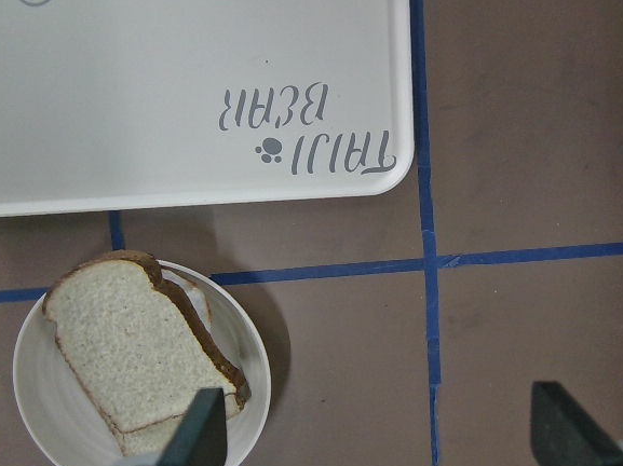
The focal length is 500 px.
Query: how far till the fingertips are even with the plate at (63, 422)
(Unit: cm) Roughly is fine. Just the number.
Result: 24
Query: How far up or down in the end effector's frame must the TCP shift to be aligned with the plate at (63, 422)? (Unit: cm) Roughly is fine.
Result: 13 down
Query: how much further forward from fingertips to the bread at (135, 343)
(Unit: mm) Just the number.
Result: 206
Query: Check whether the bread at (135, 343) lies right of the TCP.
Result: nope
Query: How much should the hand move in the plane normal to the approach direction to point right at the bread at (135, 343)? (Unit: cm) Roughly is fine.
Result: 16 left, then 6 down
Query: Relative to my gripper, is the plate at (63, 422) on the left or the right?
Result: left
